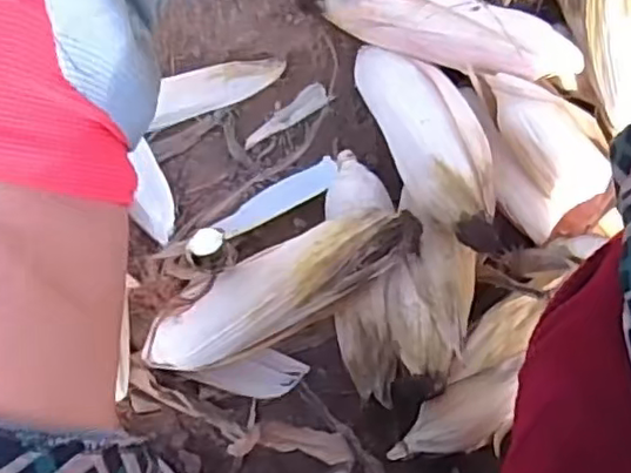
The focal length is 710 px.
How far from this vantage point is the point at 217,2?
70.7cm

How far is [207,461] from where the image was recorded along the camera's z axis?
67.1 centimetres

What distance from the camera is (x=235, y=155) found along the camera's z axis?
2.363ft

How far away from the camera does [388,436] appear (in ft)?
2.187

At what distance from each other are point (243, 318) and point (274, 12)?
12.49 inches

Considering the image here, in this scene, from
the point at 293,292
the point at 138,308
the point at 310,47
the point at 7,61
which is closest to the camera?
the point at 7,61

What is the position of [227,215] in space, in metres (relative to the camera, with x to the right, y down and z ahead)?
(-0.083, -0.020, 0.689)

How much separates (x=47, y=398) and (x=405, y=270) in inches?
16.74

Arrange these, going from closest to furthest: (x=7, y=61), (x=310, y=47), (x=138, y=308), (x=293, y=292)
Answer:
(x=7, y=61) < (x=293, y=292) < (x=138, y=308) < (x=310, y=47)

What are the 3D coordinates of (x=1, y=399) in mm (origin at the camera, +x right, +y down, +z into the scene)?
(-96, 50, 230)

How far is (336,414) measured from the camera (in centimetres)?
66.6

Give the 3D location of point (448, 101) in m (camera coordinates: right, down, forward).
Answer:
(0.120, -0.122, 0.632)

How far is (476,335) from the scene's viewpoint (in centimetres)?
64.0

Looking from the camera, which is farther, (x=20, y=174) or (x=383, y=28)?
(x=383, y=28)

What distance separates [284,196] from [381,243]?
5.35 inches

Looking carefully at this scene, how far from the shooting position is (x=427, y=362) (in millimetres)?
599

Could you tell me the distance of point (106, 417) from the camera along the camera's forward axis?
0.262m

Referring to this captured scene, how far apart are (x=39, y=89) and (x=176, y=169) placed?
19.26 inches

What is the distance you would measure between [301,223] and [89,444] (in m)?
0.470

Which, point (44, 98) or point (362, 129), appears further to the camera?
point (362, 129)

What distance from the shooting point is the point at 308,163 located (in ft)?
2.416

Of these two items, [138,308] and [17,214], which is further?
[138,308]

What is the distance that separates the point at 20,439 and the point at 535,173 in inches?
20.71
